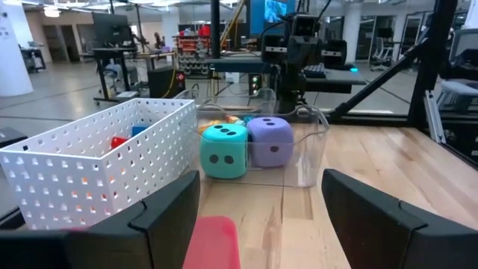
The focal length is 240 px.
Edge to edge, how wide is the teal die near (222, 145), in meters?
approx. 0.083 m
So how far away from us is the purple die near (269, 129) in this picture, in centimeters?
approx. 45.5 cm
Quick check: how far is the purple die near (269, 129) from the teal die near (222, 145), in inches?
approx. 3.9 in
